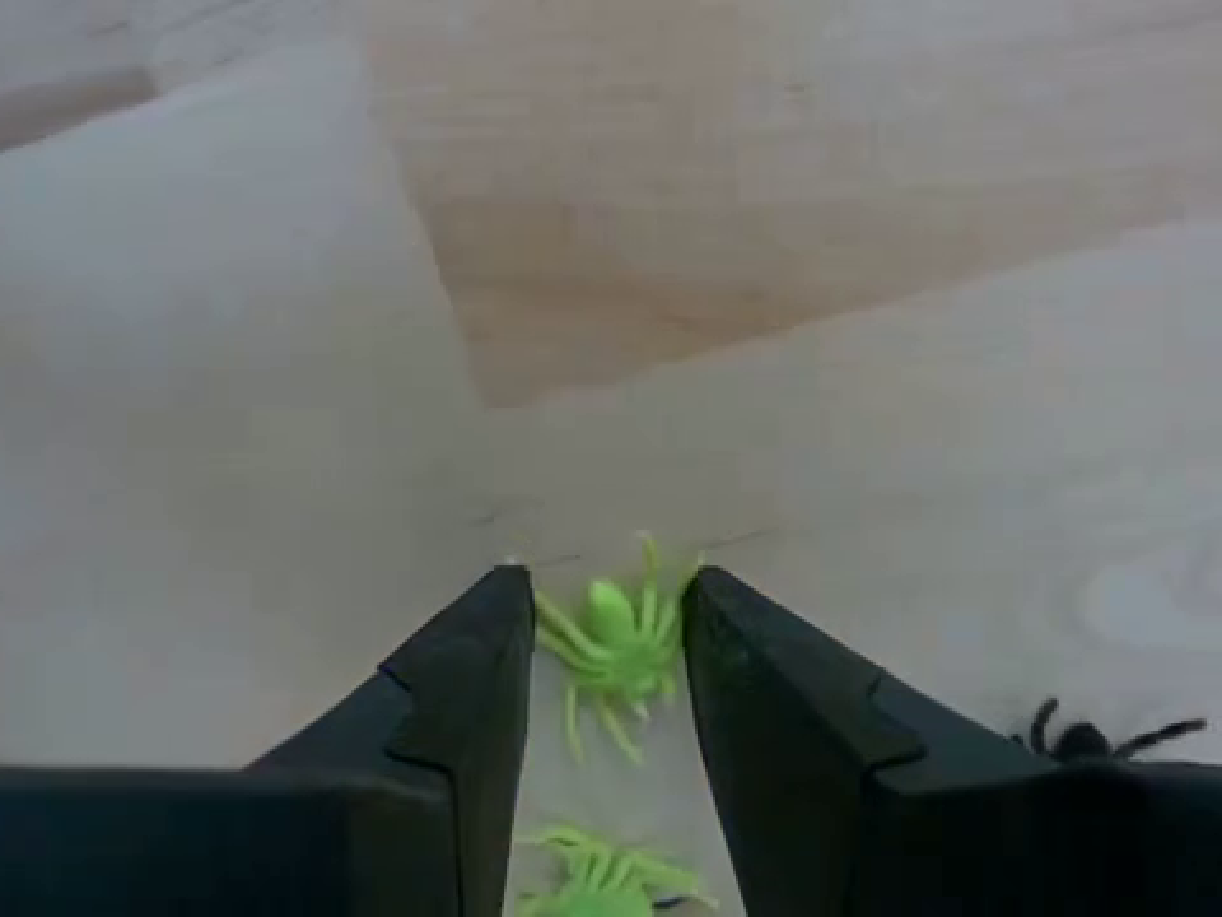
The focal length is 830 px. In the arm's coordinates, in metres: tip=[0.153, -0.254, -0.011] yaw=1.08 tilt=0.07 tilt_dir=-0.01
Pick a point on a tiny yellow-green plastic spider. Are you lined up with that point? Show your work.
Tiny yellow-green plastic spider: at (617, 648)
Where the gripper would land: (616, 608)
Gap right in the picture ~ 0.001 m
Gap up in the picture ~ -0.005 m
Picture right, in the arm's axes = (cos(yaw), sin(yaw)) = (cos(1.08), sin(1.08)) = (0.471, 0.882)
Picture up, in the arm's axes = (-sin(yaw), cos(yaw)) = (-0.882, 0.471)
Move = gap right * picture right + gap up * picture up = 0.001 * (0.471, 0.882) + (-0.005) * (-0.882, 0.471) = (0.005, -0.001) m
Target = tip + move = (0.153, -0.254) + (0.005, -0.001) = (0.158, -0.255) m
Length of the move = sqrt(0.005**2 + (-0.001)**2) = 0.005 m
Lined up (within 0.02 m)? 0.005 < 0.02, so yes
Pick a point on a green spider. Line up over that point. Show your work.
Green spider: at (617, 877)
Where the gripper would land: (616, 608)
Gap right in the picture ~ 0.002 m
Gap up in the picture ~ -0.051 m
Picture right, in the arm's axes = (cos(yaw), sin(yaw)) = (cos(1.08), sin(1.08)) = (0.471, 0.882)
Picture up, in the arm's axes = (-sin(yaw), cos(yaw)) = (-0.882, 0.471)
Move = gap right * picture right + gap up * picture up = 0.002 * (0.471, 0.882) + (-0.051) * (-0.882, 0.471) = (0.046, -0.022) m
Target = tip + move = (0.153, -0.254) + (0.046, -0.022) = (0.199, -0.276) m
Length of the move = sqrt(0.046**2 + (-0.022)**2) = 0.051 m
Lined up before the move (within 0.02 m)? 0.051 >= 0.02, so no
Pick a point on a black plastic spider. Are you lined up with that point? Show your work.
Black plastic spider: at (1080, 742)
Where the gripper would land: (616, 608)
Gap right in the picture ~ 0.069 m
Gap up in the picture ~ -0.023 m
Picture right, in the arm's axes = (cos(yaw), sin(yaw)) = (cos(1.08), sin(1.08)) = (0.471, 0.882)
Picture up, in the arm's axes = (-sin(yaw), cos(yaw)) = (-0.882, 0.471)
Move = gap right * picture right + gap up * picture up = 0.069 * (0.471, 0.882) + (-0.023) * (-0.882, 0.471) = (0.053, 0.050) m
Target = tip + move = (0.153, -0.254) + (0.053, 0.050) = (0.206, -0.204) m
Length of the move = sqrt(0.053**2 + 0.050**2) = 0.073 m
Lined up (within 0.02 m)? 0.073 >= 0.02, so no
